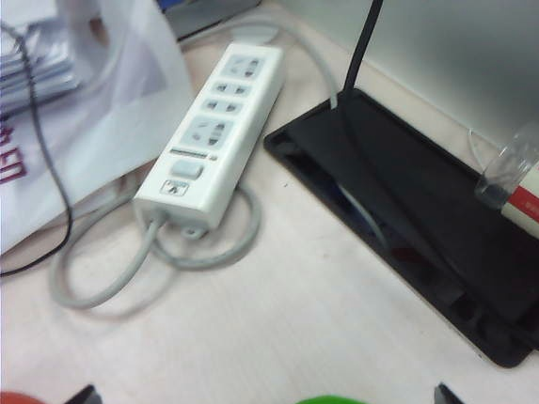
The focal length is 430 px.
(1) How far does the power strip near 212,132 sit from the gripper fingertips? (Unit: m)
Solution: About 0.275 meters.
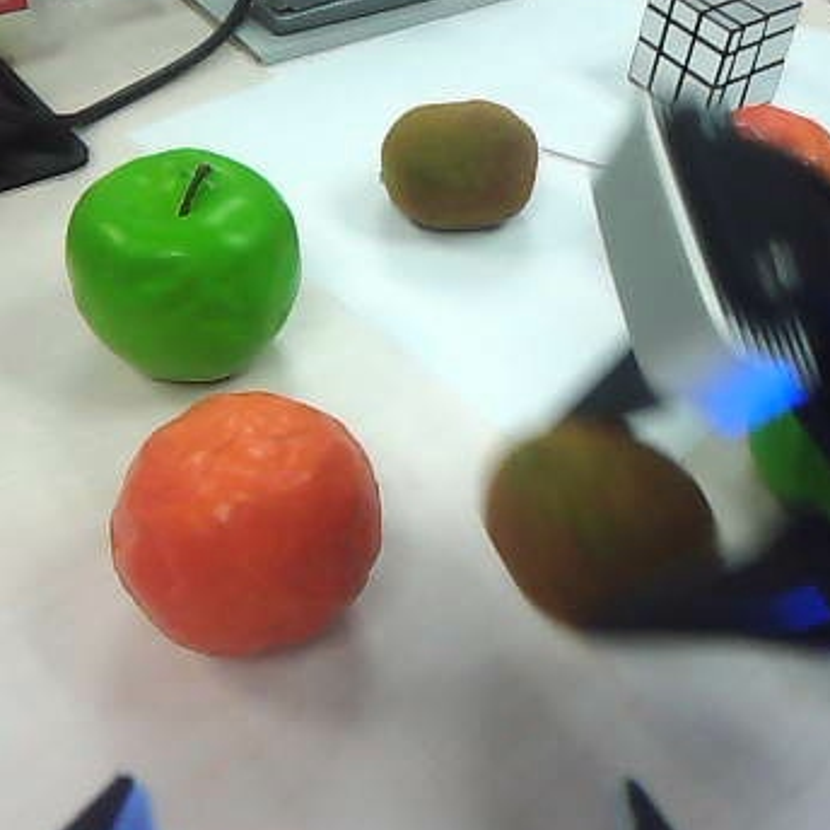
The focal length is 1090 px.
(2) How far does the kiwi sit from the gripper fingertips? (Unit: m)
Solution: About 0.388 meters.
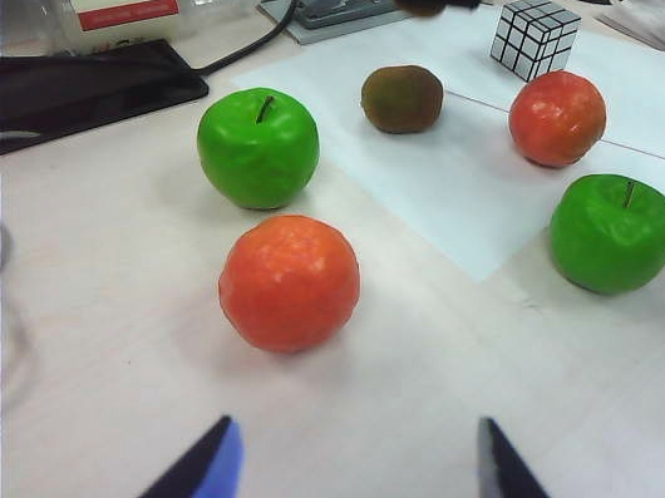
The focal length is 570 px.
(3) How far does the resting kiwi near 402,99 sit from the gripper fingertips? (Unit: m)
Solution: About 0.388 meters.
